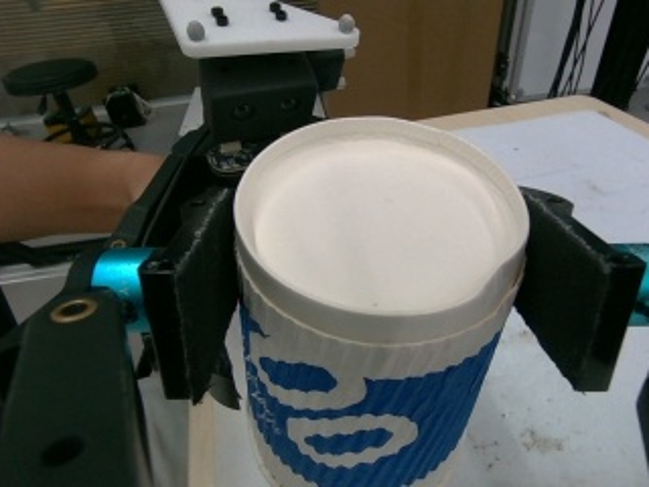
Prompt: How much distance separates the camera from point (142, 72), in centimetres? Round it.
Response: 263

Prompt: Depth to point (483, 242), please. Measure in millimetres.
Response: 86

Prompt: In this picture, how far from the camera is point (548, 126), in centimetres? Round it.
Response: 55

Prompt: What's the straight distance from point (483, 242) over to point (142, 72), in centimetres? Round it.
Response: 295

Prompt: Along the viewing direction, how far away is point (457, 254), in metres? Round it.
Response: 0.08

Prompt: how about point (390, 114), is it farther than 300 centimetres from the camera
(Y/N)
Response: N.

